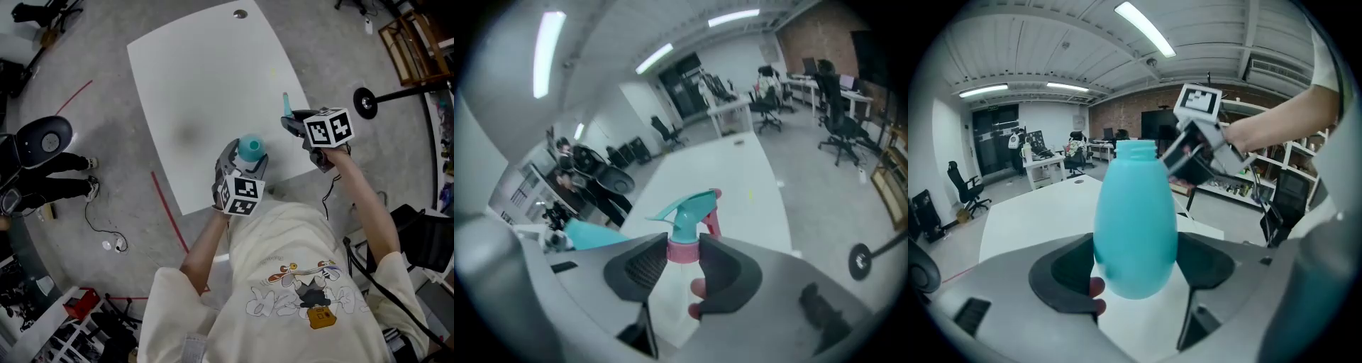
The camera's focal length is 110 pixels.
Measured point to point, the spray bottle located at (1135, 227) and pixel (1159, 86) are 3.70 m apart.
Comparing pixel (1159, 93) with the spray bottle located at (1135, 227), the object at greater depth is pixel (1159, 93).
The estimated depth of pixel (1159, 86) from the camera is 2.44 m.
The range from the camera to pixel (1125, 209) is 0.06 m.
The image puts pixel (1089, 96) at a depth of 3.47 m.
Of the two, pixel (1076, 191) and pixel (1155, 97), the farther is pixel (1155, 97).
